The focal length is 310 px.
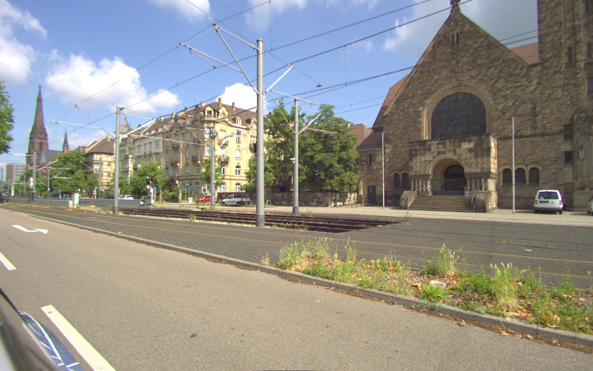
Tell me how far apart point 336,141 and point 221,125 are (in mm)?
36376

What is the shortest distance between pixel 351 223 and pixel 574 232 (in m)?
7.91

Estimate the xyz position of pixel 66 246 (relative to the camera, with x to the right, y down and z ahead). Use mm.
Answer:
(-6318, 1686, 8646)

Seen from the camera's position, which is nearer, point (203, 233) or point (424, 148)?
point (203, 233)

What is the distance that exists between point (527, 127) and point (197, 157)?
5373 centimetres

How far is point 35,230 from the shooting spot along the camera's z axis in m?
12.6

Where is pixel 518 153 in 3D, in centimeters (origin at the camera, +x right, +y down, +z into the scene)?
(2137, -282, 2909)

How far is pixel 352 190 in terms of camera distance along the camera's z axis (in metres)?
36.6

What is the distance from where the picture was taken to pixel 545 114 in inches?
1095

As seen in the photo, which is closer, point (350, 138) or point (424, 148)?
point (424, 148)

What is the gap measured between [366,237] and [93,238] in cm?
858

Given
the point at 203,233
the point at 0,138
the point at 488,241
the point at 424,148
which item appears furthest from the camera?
the point at 0,138

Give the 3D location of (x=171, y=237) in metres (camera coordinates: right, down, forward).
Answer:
(-3.61, 1.56, 9.26)

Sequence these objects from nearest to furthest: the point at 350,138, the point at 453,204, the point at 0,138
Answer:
the point at 453,204
the point at 350,138
the point at 0,138

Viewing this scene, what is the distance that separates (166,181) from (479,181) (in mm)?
60895

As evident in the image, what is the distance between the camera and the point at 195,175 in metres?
64.8

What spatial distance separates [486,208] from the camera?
25.4 m

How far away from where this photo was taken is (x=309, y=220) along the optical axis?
16.3 metres

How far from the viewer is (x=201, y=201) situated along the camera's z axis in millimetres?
56547

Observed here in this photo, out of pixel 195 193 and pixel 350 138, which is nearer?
pixel 350 138

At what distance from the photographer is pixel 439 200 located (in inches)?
1157

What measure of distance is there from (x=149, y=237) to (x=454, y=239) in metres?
8.93

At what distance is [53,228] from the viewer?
42.7 ft
